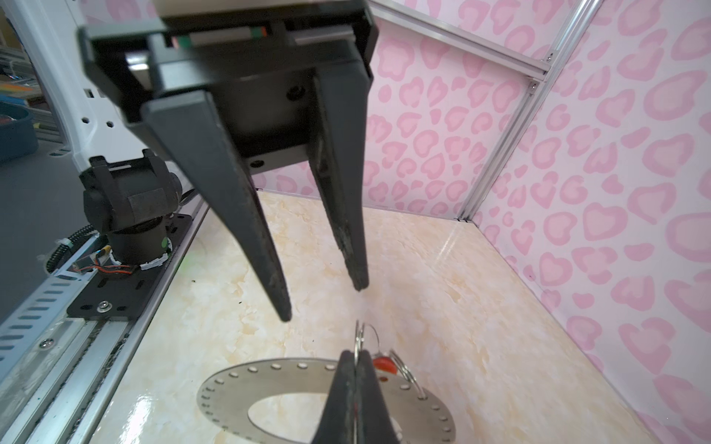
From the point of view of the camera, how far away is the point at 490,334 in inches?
17.28

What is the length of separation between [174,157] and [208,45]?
3.6 cm

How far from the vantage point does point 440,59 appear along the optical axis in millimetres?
579

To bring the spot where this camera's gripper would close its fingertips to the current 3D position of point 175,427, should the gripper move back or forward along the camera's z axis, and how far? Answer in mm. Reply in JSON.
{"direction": "forward", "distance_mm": 147}

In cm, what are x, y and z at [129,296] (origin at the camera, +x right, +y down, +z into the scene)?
(-28.7, 8.8, 31.8)

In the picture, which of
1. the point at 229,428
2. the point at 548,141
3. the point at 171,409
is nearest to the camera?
the point at 229,428

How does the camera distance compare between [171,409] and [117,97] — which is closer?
[117,97]

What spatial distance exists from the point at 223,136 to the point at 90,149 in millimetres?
301

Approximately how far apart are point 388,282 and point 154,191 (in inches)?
14.82

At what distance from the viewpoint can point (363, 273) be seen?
0.101 m

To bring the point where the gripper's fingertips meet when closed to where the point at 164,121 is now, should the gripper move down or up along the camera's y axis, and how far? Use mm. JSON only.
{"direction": "up", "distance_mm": 78}

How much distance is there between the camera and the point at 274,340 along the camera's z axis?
0.331 m

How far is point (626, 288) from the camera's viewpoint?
0.442 meters

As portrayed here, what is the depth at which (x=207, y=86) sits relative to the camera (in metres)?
0.079

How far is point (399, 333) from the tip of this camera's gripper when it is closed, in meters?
0.324

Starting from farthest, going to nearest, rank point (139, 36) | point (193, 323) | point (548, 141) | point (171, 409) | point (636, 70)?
point (548, 141)
point (636, 70)
point (193, 323)
point (171, 409)
point (139, 36)

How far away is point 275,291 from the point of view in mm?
90

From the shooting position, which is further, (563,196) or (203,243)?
(563,196)

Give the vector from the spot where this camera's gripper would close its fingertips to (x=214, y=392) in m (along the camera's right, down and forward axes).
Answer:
(-0.067, 0.028, 0.028)

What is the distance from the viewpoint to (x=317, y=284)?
42.2cm

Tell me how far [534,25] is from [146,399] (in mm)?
916

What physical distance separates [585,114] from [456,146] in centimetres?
27.0

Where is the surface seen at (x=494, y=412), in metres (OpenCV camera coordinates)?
(0.190, 0.239, 0.335)

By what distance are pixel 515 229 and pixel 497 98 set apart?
0.323 meters

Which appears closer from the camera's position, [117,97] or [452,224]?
[117,97]

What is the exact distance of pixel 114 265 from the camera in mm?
334

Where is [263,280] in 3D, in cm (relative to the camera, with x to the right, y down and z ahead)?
(-3.2, 1.9, 8.8)
